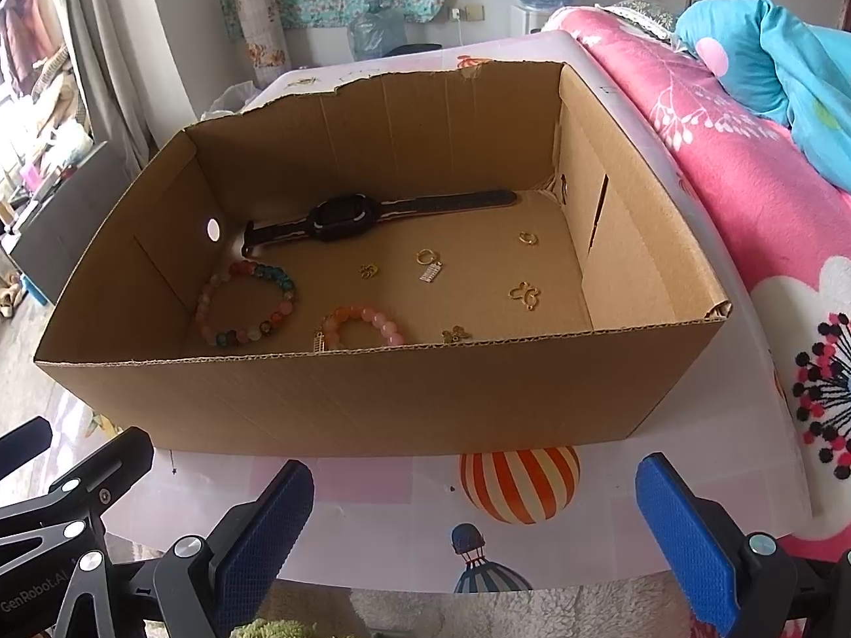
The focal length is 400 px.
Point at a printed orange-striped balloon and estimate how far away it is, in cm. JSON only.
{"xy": [521, 487], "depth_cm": 18.9}
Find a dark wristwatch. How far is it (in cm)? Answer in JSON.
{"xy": [346, 215], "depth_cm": 28.1}
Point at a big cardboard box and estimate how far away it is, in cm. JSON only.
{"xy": [630, 304], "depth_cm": 17.4}
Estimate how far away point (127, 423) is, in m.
0.159
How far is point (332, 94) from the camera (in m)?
0.225
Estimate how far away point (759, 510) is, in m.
0.168
